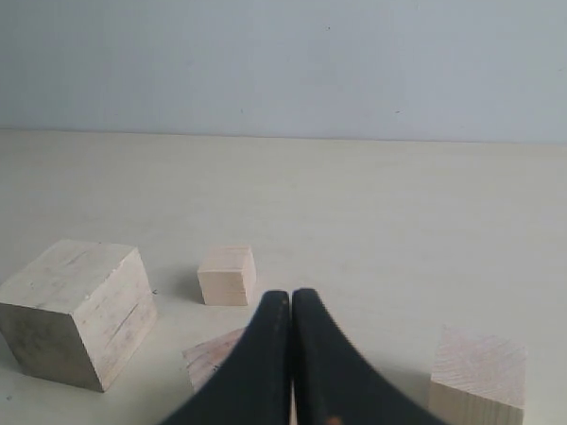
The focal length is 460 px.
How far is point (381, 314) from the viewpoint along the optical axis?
391mm

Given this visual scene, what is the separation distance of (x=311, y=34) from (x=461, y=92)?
0.222 m

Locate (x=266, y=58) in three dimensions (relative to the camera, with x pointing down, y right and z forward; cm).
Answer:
(-23.2, -2.6, 69.2)

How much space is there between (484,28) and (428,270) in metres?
0.342

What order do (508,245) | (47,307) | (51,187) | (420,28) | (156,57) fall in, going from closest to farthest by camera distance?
(47,307) → (508,245) → (420,28) → (51,187) → (156,57)

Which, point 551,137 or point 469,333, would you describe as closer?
point 469,333

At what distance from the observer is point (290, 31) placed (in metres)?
0.660

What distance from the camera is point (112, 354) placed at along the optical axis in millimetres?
358

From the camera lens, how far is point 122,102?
821 millimetres

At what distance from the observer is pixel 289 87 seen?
70.4 cm

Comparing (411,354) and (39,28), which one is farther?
(39,28)

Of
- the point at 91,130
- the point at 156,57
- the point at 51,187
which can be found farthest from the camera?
the point at 91,130

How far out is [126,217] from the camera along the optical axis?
0.577m

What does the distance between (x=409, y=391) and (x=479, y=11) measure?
1.549 ft

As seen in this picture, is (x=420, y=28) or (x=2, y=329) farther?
(x=420, y=28)

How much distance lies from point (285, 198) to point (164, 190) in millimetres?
174

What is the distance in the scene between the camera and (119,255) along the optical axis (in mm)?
365

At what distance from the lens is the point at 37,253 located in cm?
53.0

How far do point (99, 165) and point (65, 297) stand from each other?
0.447m

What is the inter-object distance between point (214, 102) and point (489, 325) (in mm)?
548

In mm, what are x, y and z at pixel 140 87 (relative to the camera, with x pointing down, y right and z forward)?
(-214, -244, 792)

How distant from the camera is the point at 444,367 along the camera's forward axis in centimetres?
26.6

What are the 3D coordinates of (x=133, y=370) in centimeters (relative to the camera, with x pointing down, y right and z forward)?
(12.3, -11.6, 36.9)
